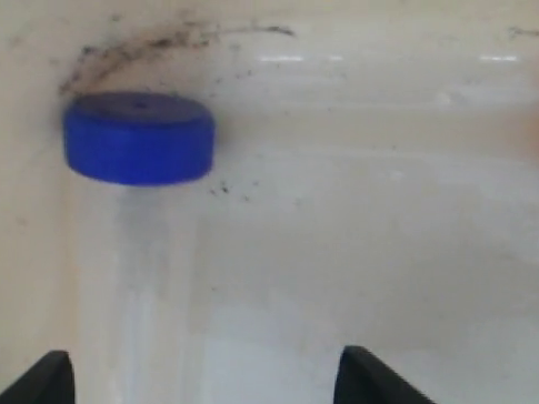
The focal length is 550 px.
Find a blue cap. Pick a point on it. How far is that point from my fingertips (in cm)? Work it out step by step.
Where the fingertips would meet: at (203, 390), depth ≈ 12.0 cm
Blue cap: at (140, 137), depth ≈ 11.0 cm
Forward = object depth − fingertip depth = 11.0 − 12.0 = -1.0 cm
Right of the fingertips ≈ -1.3 cm
Down from the fingertips ≈ -5.4 cm
Distance = √(forward² + right² + down²) = √((-1.0)² + (-1.3)² + (-5.4)²) = 5.6 cm
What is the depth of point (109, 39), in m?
0.115
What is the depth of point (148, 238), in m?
0.147
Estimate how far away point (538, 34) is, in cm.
11.0
